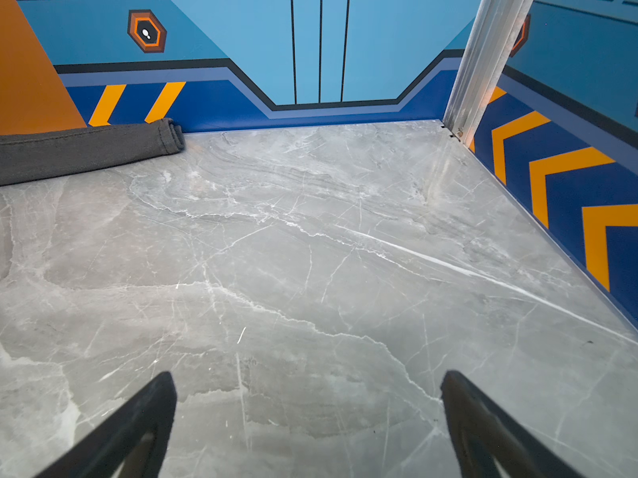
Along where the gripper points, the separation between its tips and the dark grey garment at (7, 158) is 11 inches.
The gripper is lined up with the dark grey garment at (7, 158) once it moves 14 inches to the left and 1 inch up.
